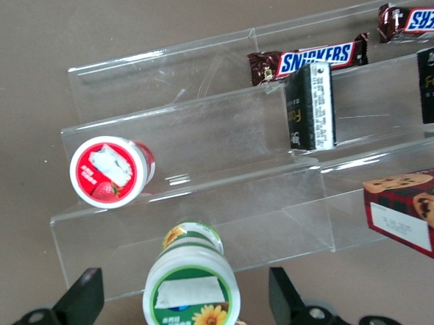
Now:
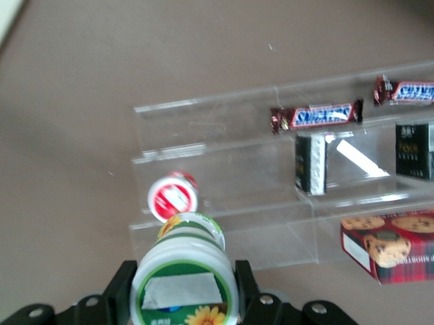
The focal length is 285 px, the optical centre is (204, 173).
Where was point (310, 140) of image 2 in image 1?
[308, 71]
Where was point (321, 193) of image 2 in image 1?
[330, 146]
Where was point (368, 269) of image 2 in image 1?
[426, 247]
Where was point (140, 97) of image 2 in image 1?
[77, 55]
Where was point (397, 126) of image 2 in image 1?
[420, 53]
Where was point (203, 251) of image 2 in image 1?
moved
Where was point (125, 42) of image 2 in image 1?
out of view
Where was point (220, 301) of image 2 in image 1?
moved
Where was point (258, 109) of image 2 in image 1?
[232, 61]
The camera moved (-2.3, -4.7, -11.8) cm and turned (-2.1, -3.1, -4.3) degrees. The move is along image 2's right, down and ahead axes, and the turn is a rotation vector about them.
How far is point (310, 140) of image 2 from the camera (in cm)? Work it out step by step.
Match in image 1: (308, 71)
Lens distortion: small
With the camera's turn undone = (308, 71) rotated by (2.1, 3.1, 4.3) degrees = (336, 66)
Parallax in y = 66 - 140 = -74 px
Pixels from centre = 66 - 173 = -107 px
Depth = (focal length × move down - pixels from centre × move ahead) / parallax = (285 × (-4.7) - (-107) × (-11.8)) / (-74) = (-1339.5 - 1262.6) / (-74) = -2602.1 / (-74) = 35.2 cm
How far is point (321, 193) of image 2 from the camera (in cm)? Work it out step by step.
Match in image 1: (330, 146)
Lens distortion: small
With the camera's turn undone = (330, 146) rotated by (2.1, 3.1, 4.3) degrees = (352, 145)
Parallax in y = 145 - 193 = -48 px
Pixels from centre = 145 - 173 = -28 px
Depth = (focal length × move down - pixels from centre × move ahead) / parallax = (285 × (-4.7) - (-28) × (-11.8)) / (-48) = (-1339.5 - 330.4) / (-48) = -1669.9 / (-48) = 34.8 cm
